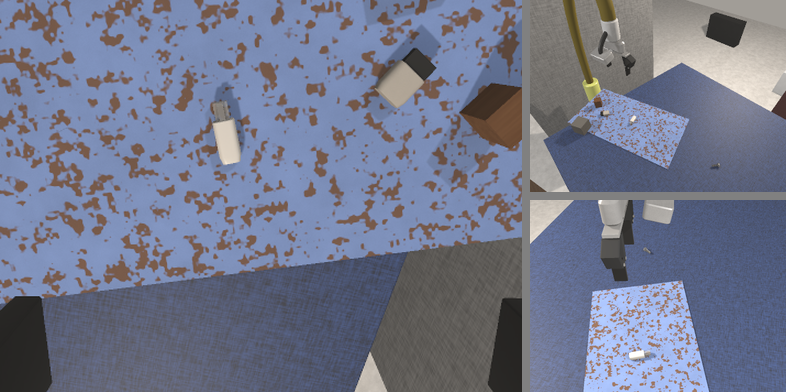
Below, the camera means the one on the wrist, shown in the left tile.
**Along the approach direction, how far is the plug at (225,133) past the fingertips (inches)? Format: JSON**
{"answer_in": 11.7}

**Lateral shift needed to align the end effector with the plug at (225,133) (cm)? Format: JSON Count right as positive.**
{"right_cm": -2.0}

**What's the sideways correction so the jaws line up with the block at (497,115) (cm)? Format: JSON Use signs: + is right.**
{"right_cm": 18.4}

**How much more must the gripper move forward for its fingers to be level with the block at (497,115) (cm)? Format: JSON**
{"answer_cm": 26.8}

